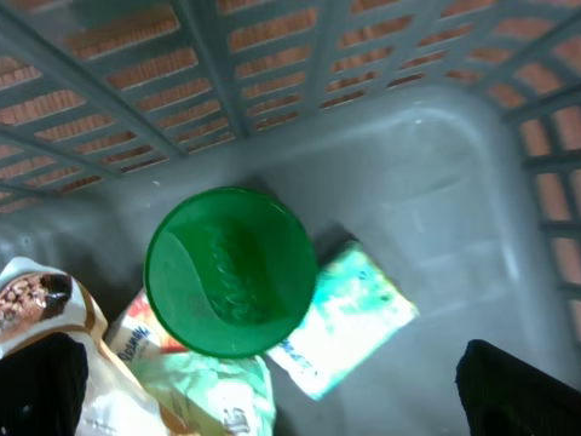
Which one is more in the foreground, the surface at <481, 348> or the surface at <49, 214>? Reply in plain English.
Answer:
Out of the surface at <481, 348> and the surface at <49, 214>, closest to the camera is the surface at <481, 348>.
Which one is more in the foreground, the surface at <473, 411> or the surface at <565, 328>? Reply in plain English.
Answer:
Out of the surface at <473, 411> and the surface at <565, 328>, closest to the camera is the surface at <473, 411>.
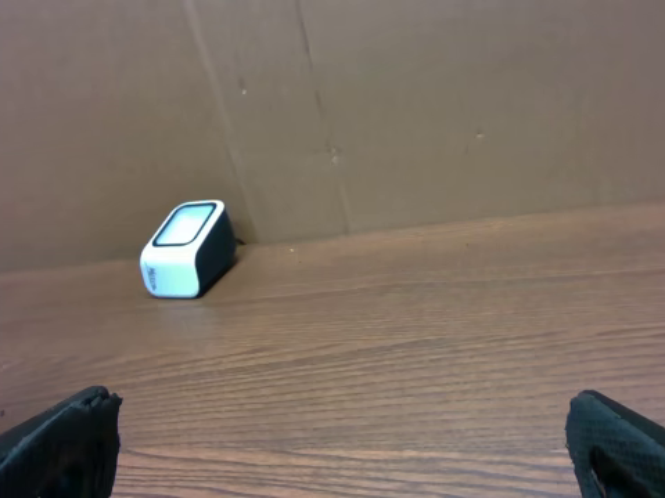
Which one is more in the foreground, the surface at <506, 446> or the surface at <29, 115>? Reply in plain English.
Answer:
Out of the surface at <506, 446> and the surface at <29, 115>, closest to the camera is the surface at <506, 446>.
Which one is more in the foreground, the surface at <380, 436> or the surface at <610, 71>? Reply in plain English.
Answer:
Out of the surface at <380, 436> and the surface at <610, 71>, closest to the camera is the surface at <380, 436>.
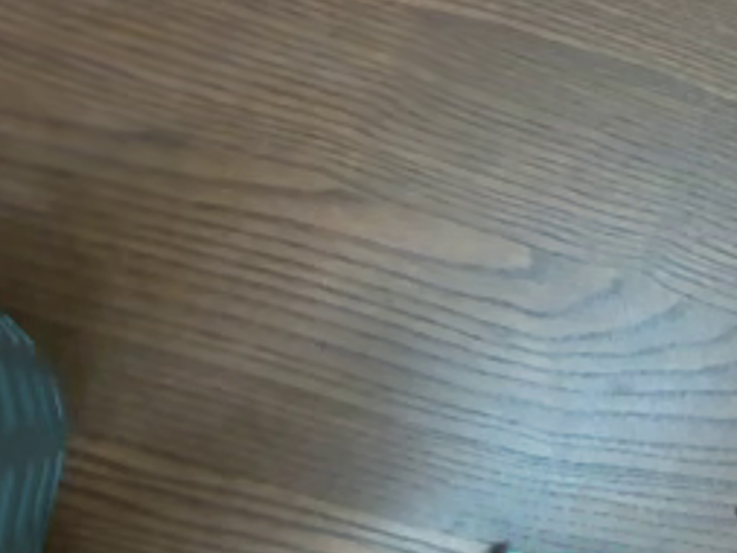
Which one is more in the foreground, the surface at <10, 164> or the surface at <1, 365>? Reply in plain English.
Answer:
Out of the surface at <10, 164> and the surface at <1, 365>, closest to the camera is the surface at <1, 365>.
